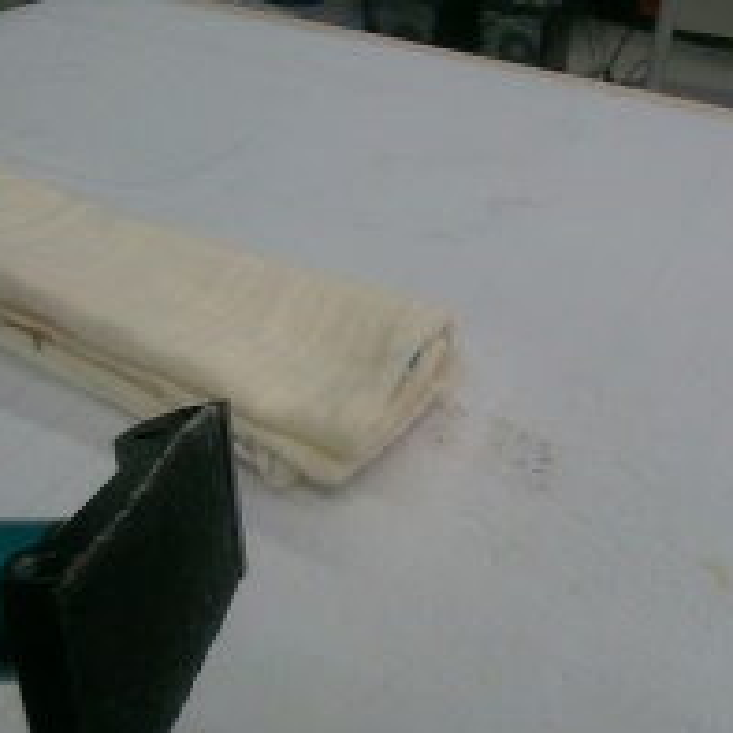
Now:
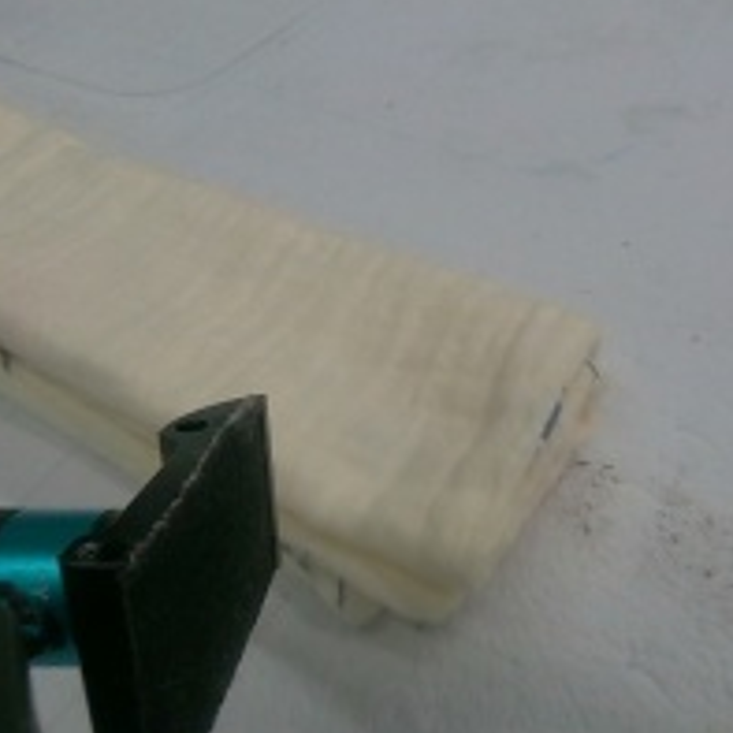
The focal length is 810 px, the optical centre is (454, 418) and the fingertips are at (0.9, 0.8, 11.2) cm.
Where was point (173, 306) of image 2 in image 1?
[170, 300]
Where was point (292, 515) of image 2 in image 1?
[239, 413]
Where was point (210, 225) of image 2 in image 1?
[194, 256]
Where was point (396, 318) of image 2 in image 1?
[319, 308]
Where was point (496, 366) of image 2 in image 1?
[382, 334]
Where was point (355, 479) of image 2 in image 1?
[287, 394]
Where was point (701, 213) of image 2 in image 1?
[535, 264]
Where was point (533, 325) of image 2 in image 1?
[407, 311]
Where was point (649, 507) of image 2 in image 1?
[484, 429]
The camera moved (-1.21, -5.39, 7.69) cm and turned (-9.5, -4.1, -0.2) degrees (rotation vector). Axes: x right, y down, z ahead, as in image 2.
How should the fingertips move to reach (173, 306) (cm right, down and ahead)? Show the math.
Same point in image 1: (170, 300)
Lens distortion: small
Without the rotation = (170, 300) rotated by (9.5, 4.1, 0.2) degrees = (225, 162)
Parallax in y = 162 - 306 = -144 px
Pixels from centre = 162 - 418 = -256 px
Depth = (focal length * move down - pixels from centre * move ahead) / parallax = (810 * (-5.39) - (-256) * 7.69) / (-144) = (-4365.9 - (-1968.64)) / (-144) = -2397.26 / (-144) = 16.6 cm
Right of the camera = (x - centre x) * depth / focal length = (173 - 454) * 16.6 / 810 = -5.8 cm
Down from the camera = (y - centre y) * depth / focal length = (306 - 418) * 16.6 / 810 = -2.3 cm
Offset = (right, down, depth) - fingertips = (-5.8, -2.3, 16.6) - (0.9, 0.8, 11.2) = (-6.7, -3.1, 5.4) cm
Would closing now pinch that exact spot? no
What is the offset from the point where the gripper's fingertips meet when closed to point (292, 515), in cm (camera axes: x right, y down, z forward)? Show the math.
Same point in image 1: (239, 413)
Lens distortion: small
Without the rotation = (239, 413) rotated by (9.5, 4.1, 0.2) degrees = (298, 278)
Parallax in y = 278 - 515 = -237 px
Pixels from centre = 278 - 418 = -140 px
Depth = (focal length * move down - pixels from centre * move ahead) / parallax = (810 * (-5.39) - (-140) * 7.69) / (-237) = (-4365.9 - (-1076.6)) / (-237) = -3289.3 / (-237) = 13.9 cm
Right of the camera = (x - centre x) * depth / focal length = (292 - 454) * 13.9 / 810 = -2.8 cm
Down from the camera = (y - centre y) * depth / focal length = (515 - 418) * 13.9 / 810 = 1.7 cm
Offset = (right, down, depth) - fingertips = (-2.8, 1.7, 13.9) - (0.9, 0.8, 11.2) = (-3.7, 0.9, 2.7) cm
Would closing now pinch that exact spot? no
